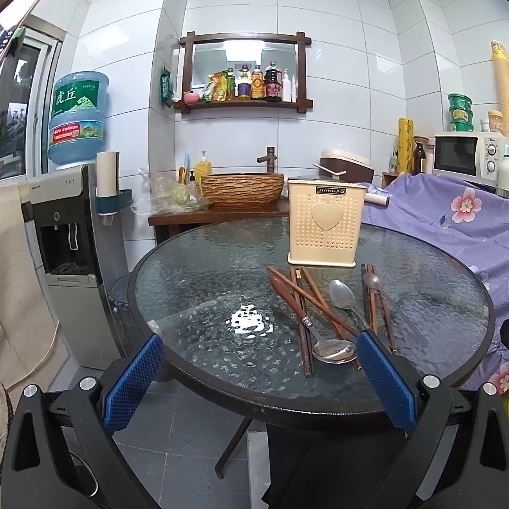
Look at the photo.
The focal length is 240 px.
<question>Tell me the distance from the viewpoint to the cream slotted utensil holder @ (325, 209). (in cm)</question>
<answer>Around 40.8 centimetres.</answer>
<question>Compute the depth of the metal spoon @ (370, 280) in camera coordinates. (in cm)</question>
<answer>Somewhere near 35.1 centimetres.</answer>
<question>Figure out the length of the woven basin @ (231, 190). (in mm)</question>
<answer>That's around 354 millimetres.</answer>
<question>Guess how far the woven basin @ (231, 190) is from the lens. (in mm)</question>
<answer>It's about 934 millimetres away.</answer>
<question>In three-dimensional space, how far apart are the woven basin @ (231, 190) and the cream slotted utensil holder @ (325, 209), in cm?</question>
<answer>That's roughly 60.8 centimetres.</answer>
